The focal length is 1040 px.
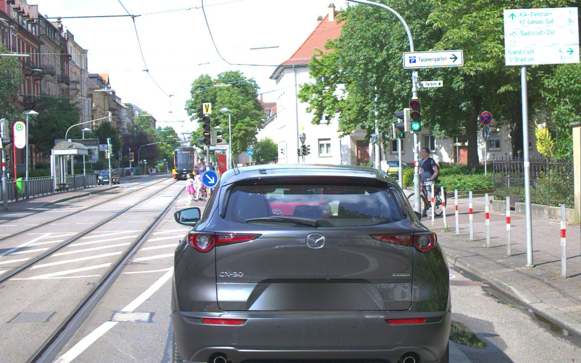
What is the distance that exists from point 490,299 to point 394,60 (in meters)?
34.7

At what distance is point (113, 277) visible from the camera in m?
14.0

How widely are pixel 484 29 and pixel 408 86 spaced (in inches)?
478

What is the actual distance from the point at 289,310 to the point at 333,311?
0.97 ft

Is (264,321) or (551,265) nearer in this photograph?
(264,321)

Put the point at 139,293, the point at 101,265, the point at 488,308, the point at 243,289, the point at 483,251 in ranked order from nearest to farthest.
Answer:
the point at 243,289
the point at 488,308
the point at 139,293
the point at 101,265
the point at 483,251

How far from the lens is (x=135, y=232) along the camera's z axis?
76.7 ft

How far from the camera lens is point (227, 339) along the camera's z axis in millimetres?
6095

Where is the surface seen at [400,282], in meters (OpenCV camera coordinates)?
(0.66, 0.61, 6.15)

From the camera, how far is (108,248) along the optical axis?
18856 mm

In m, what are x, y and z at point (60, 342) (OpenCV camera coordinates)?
(-2.01, 1.44, 9.13)

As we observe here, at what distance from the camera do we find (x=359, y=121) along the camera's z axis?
7485cm

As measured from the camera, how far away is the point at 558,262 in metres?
14.8

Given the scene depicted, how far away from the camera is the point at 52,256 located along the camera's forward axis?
17.7m

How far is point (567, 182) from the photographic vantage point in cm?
2297

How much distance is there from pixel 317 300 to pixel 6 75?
6546 centimetres

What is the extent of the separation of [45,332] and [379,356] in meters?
4.44

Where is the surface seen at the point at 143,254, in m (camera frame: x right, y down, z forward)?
(-2.46, 1.29, 17.56)

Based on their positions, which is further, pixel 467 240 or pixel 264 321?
pixel 467 240

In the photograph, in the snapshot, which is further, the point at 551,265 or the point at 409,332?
the point at 551,265

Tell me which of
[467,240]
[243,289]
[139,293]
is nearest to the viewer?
[243,289]

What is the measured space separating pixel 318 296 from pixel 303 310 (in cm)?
13

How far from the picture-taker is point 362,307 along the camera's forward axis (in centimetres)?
617
